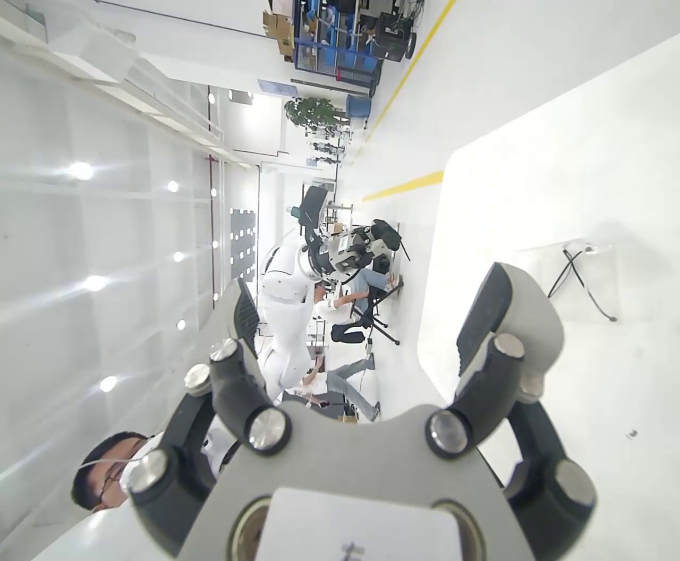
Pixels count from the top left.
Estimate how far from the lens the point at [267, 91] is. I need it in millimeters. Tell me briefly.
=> In camera coordinates, the point at [267, 91] has a depth of 4920mm.
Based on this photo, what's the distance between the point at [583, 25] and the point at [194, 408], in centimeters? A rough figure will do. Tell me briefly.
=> The point at [194, 408] lies at a distance from the point at [583, 25] of about 167cm.
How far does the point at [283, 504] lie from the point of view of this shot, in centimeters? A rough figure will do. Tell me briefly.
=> From the lens, the point at [283, 504] is about 5cm away.
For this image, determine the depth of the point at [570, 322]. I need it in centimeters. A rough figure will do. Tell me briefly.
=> The camera is separated from the point at [570, 322] by 29cm.
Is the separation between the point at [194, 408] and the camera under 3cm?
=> No
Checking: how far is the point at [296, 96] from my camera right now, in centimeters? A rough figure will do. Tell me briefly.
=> The camera sees the point at [296, 96] at a depth of 506cm.
